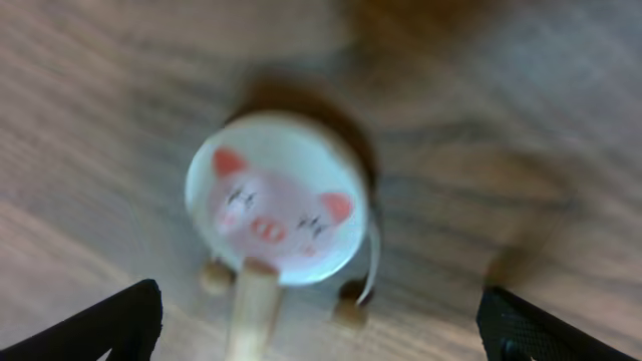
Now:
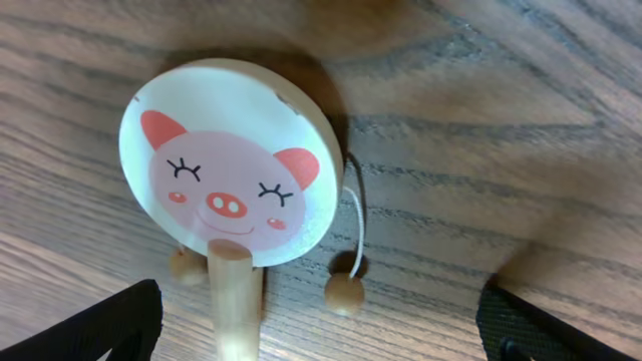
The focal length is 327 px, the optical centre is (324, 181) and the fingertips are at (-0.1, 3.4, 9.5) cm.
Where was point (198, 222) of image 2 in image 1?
[239, 240]
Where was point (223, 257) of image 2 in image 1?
[254, 273]
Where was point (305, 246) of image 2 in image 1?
[326, 271]
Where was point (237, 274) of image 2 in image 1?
[263, 290]
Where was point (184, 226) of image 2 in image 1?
[225, 242]
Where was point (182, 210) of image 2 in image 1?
[227, 229]
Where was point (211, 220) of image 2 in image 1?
[251, 240]
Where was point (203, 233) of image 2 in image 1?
[241, 250]
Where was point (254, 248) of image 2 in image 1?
[282, 268]
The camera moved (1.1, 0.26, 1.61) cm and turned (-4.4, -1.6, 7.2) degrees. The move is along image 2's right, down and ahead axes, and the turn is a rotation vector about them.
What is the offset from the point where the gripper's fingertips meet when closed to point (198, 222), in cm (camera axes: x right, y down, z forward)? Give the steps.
Same point in image 1: (239, 240)
Lens distortion: small
Corrected for the turn = (239, 240) rotated by (4.4, 1.6, -7.2) degrees = (256, 224)
Shift in x = 256 − 198 = 58 px
Pixels from centre = 256 − 324 = -68 px
Depth = (focal length × move right − pixels from centre × move ahead) / shift = (327 × 1.1 − (-68) × 1.61) / 58 = (359.7 − (-109.48)) / 58 = 469.18 / 58 = 8.1 cm
Right of the camera = (x − centre x) × depth / focal length = (198 − 324) × 8.1 / 327 = -3.1 cm
Down from the camera = (y − centre y) × depth / focal length = (222 − 181) × 8.1 / 327 = 1.0 cm
Offset = (right, down, depth) − fingertips = (-3.1, 1.0, 8.1) − (-0.1, 3.4, 9.5) = (-3.0, -2.4, -1.4) cm
Between the fingers? no
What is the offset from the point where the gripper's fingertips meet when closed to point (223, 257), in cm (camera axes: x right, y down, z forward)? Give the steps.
Same point in image 1: (254, 273)
Lens distortion: small
Corrected for the turn = (254, 273) rotated by (4.4, 1.6, -7.2) degrees = (275, 253)
Shift in x = 275 − 223 = 52 px
Pixels from centre = 275 − 324 = -49 px
Depth = (focal length × move right − pixels from centre × move ahead) / shift = (327 × 1.1 − (-49) × 1.61) / 52 = (359.7 − (-78.89)) / 52 = 438.59 / 52 = 8.4 cm
Right of the camera = (x − centre x) × depth / focal length = (223 − 324) × 8.4 / 327 = -2.6 cm
Down from the camera = (y − centre y) × depth / focal length = (257 − 181) × 8.4 / 327 = 2.0 cm
Offset = (right, down, depth) − fingertips = (-2.6, 2.0, 8.4) − (-0.1, 3.4, 9.5) = (-2.5, -1.4, -1.1) cm
Between the fingers? maybe
